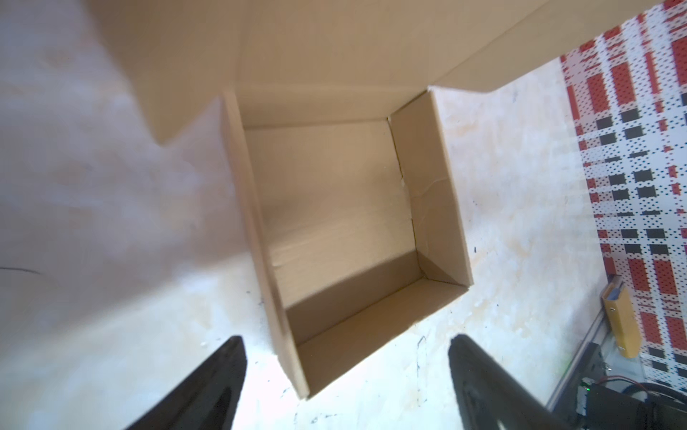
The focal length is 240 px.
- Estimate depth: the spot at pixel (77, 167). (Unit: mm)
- Somewhere near 125mm.
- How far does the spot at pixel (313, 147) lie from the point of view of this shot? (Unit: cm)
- I'd say 19.1cm.
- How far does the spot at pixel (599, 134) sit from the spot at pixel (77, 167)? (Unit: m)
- Around 0.751m.
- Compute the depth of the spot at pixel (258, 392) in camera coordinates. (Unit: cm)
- I'd estimate 15.9cm.
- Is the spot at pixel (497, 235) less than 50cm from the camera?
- yes
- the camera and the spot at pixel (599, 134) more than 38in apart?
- no
